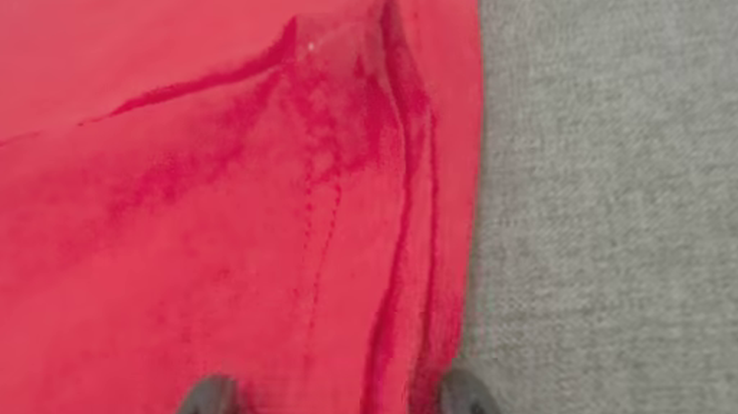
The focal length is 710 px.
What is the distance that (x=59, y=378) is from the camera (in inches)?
4.58

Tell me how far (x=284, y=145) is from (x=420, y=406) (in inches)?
2.35

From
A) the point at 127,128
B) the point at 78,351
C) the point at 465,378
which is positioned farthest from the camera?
the point at 127,128

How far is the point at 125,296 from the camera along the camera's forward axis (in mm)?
125

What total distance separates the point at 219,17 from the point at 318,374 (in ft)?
0.375

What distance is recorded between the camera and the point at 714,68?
13.3cm

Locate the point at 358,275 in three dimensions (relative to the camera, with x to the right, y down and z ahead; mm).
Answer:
(-2, 11, 114)

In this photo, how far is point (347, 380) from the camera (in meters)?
0.100

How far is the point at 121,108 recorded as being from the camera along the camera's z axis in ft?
0.531

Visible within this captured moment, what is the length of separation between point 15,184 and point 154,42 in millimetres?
58

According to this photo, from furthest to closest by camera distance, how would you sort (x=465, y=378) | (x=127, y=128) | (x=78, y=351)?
(x=127, y=128) → (x=78, y=351) → (x=465, y=378)

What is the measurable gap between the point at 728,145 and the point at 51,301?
0.395 ft

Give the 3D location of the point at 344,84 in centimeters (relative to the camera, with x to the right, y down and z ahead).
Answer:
(-0.5, -2.2, 13.9)

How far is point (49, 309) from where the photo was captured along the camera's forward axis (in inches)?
5.03

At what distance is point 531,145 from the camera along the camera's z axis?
13.2cm

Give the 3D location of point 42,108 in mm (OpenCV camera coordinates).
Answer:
(-79, -23, 179)

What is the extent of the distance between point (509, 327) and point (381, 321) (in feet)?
0.065

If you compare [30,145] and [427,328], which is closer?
[427,328]

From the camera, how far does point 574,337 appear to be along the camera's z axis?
0.103 m

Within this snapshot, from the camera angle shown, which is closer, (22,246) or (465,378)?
(465,378)

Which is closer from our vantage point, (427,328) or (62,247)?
(427,328)

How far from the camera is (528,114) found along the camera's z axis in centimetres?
13.7

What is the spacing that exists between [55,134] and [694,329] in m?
0.126
